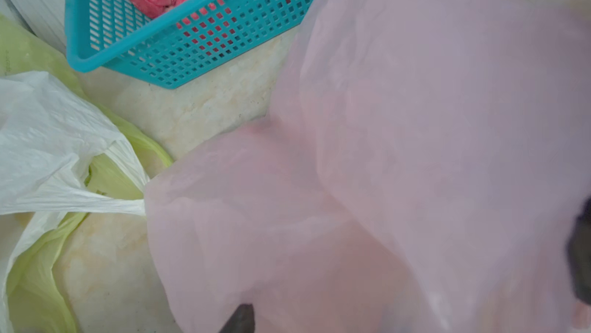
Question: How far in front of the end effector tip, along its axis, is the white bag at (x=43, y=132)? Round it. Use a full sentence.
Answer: Measured along the approach axis, the fingertips are short of the white bag at (x=43, y=132) by 18 centimetres.

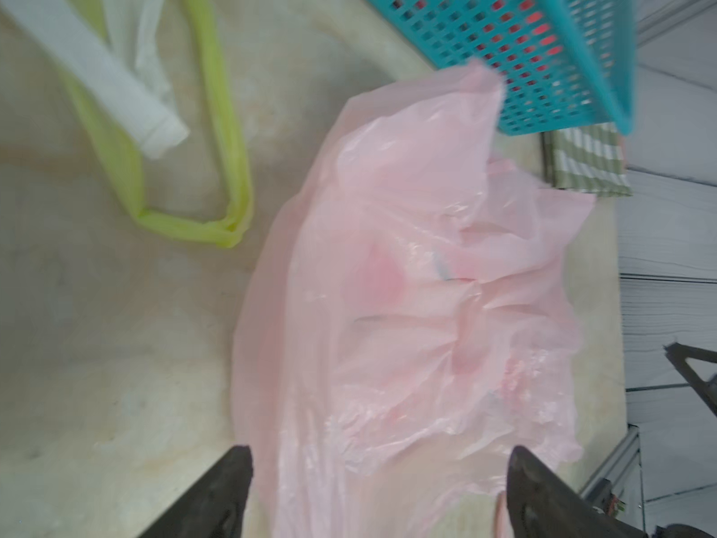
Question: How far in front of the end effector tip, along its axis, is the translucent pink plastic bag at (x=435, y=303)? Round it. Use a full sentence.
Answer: Measured along the approach axis, the fingertips are short of the translucent pink plastic bag at (x=435, y=303) by 13 centimetres.

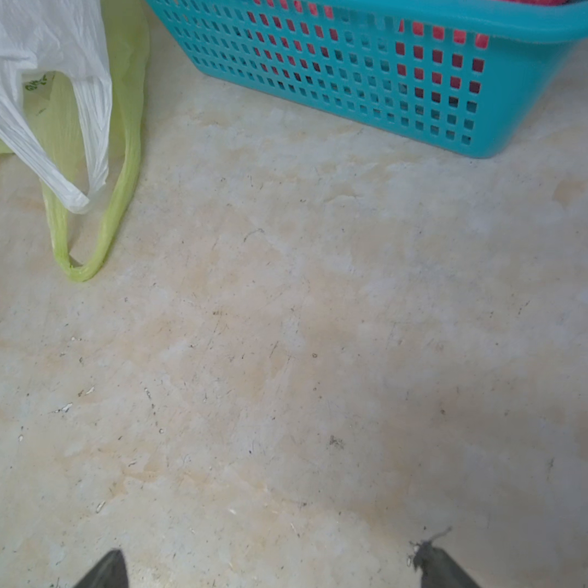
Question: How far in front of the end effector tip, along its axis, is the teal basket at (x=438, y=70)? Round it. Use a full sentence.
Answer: Measured along the approach axis, the fingertips are short of the teal basket at (x=438, y=70) by 17 centimetres.

